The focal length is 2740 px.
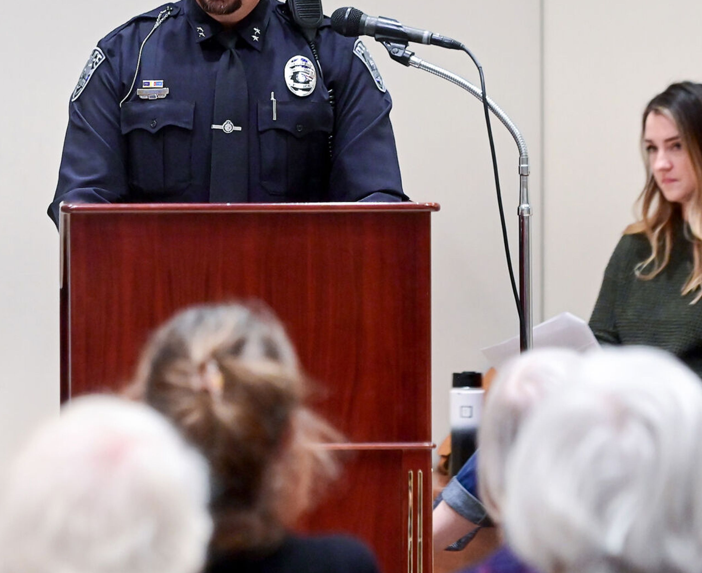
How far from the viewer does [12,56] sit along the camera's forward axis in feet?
28.7

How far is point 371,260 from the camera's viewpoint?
15.6 feet

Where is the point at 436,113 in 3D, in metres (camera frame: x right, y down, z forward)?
(0.29, -0.59, 9.30)

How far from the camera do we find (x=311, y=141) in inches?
253

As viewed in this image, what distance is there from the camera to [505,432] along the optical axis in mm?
2871

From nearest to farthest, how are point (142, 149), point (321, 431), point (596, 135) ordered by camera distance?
1. point (321, 431)
2. point (142, 149)
3. point (596, 135)

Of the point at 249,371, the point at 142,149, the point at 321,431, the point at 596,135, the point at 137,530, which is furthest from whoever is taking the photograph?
the point at 596,135

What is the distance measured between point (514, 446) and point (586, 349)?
4.22 meters

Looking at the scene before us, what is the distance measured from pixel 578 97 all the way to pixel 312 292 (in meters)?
4.72

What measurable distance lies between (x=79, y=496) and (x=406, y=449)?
2.57 metres

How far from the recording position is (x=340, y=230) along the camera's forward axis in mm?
4767

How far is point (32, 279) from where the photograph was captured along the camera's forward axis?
8.78m

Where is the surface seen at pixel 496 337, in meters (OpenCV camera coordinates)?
(0.50, 0.17, 9.41)

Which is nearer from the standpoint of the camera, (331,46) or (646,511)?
(646,511)

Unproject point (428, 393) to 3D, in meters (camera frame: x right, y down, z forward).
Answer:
(0.13, 0.18, 4.75)

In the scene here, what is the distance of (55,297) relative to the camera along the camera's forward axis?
8.83 meters

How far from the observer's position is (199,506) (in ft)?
7.54

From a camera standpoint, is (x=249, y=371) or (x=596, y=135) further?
(x=596, y=135)

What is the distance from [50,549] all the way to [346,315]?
2.59 meters

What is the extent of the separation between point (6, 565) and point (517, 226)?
742 cm

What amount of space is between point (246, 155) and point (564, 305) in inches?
130

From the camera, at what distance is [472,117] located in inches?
368
